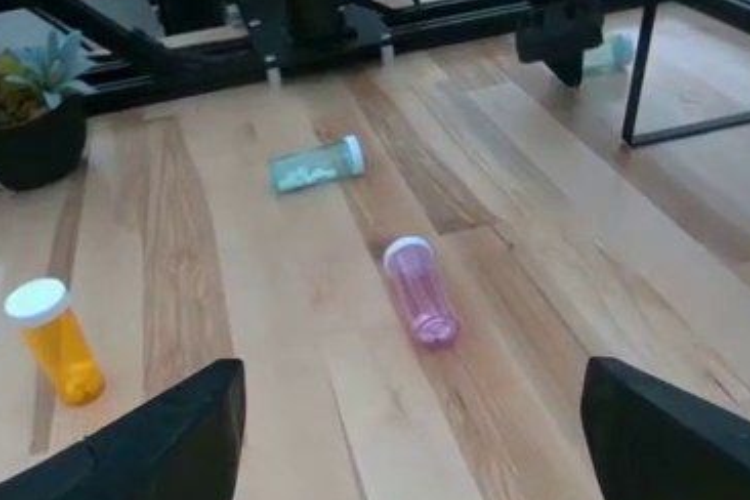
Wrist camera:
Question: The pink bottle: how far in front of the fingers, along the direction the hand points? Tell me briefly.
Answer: It's 24.2 cm.

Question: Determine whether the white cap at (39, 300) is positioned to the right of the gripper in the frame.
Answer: no

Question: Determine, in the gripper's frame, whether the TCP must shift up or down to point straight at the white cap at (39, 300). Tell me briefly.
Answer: Go down.

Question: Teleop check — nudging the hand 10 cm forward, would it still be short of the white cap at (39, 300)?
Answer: yes

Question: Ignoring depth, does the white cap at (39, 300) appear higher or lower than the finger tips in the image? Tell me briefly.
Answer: In the image, the white cap at (39, 300) appears higher than the finger tips.

